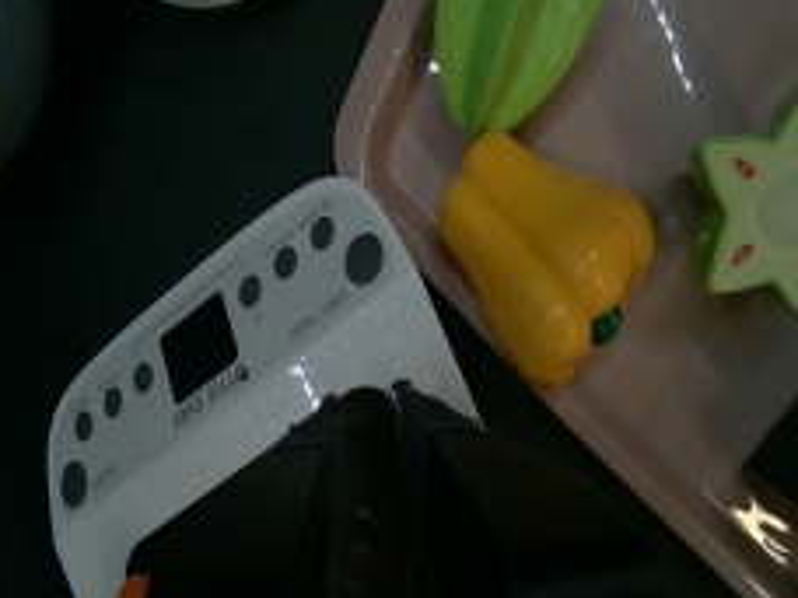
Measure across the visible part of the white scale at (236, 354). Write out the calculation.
True size ≈ 14.6 cm
Opposite edges: (53, 514), (420, 282)
Size in the image = √((420 - 53)² + (514 - 282)²) = 434 px
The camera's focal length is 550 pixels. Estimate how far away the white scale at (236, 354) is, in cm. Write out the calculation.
Depth = focal length × true size / size in the image = 550 × 14.6 / 434 = 18.5 cm
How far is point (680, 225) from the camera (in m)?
0.179
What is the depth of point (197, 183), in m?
0.216
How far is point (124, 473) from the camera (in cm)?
18.9
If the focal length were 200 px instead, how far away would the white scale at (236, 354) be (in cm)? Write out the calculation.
Depth = focal length × true size / size in the image = 200 × 14.6 / 434 = 6.7 cm
